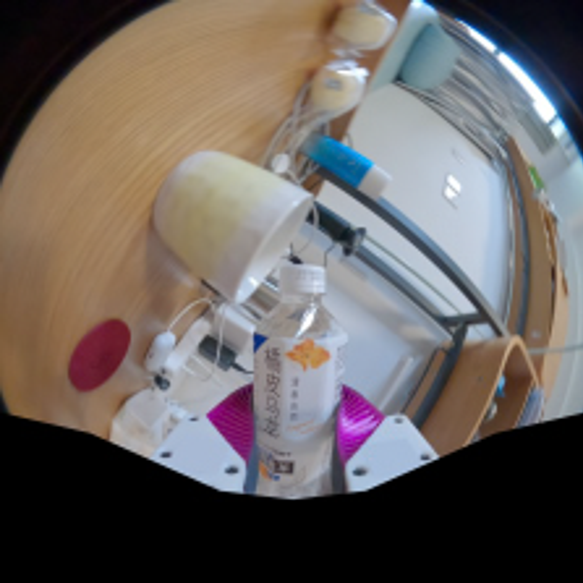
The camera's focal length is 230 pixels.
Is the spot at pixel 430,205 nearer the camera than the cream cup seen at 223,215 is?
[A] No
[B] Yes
[A] No
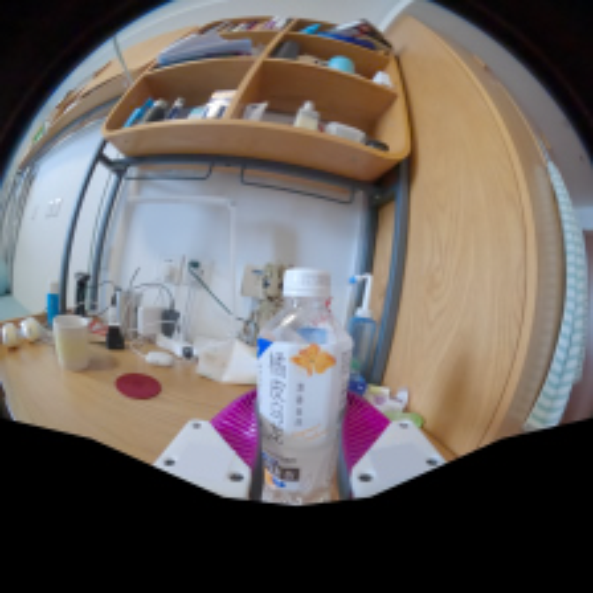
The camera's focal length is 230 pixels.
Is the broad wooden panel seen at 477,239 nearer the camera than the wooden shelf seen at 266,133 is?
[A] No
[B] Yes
[B] Yes
